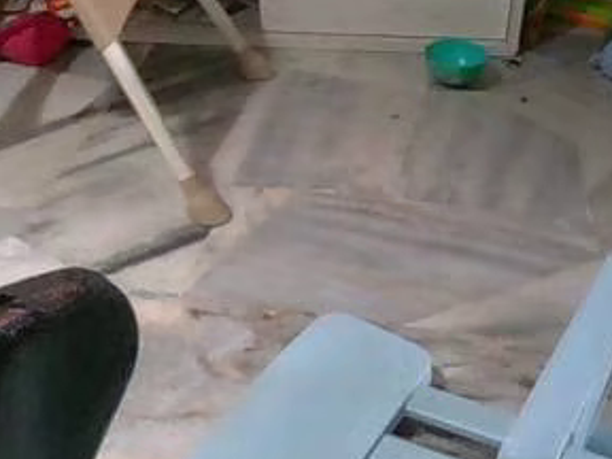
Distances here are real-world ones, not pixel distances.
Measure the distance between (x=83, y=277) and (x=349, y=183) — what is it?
53.12 inches

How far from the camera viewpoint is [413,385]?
1015mm

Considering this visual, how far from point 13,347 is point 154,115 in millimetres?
1259

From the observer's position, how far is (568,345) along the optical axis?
2.331 ft

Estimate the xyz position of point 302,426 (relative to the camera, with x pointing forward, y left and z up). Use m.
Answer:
(0.985, 0.003, -0.225)

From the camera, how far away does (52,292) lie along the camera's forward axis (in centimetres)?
8.9

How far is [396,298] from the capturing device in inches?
47.66

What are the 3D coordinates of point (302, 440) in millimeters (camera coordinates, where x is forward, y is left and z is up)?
(968, 3, -238)

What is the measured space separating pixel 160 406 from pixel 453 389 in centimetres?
36.2

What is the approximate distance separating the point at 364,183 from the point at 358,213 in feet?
0.28

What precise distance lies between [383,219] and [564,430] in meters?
0.73

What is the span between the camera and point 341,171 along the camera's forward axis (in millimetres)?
1471

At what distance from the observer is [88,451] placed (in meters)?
0.09

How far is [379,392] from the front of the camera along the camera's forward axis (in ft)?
3.33

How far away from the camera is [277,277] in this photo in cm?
125.2

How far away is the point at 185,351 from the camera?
1.14 m

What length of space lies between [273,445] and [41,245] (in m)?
0.56

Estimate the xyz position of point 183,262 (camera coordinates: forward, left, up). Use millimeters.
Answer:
(1286, 180, -50)
